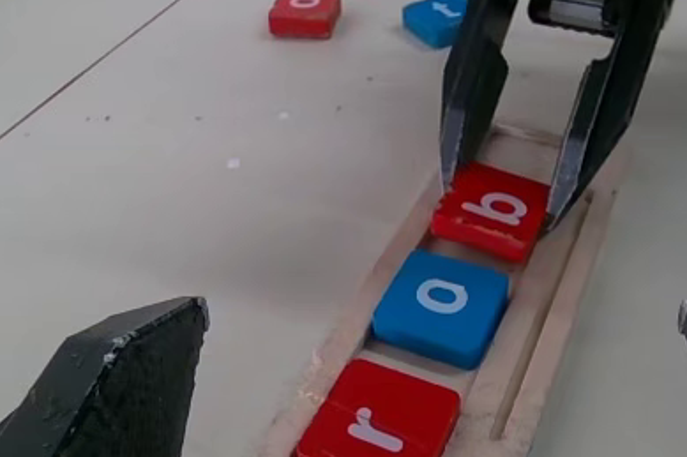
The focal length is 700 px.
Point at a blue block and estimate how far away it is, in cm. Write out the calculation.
Pixel: (442, 306)
Endpoints: (388, 289), (497, 325)
Size in pixels = sqrt((497 - 388)**2 + (325 - 289)**2) = 115 px
Real size ~ 3.3 cm
Distance = focal length * real size / size in pixels = 700 * 3.3 / 115 = 20.1 cm
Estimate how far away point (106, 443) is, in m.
0.070
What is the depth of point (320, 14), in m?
0.329
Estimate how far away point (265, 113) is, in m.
0.288
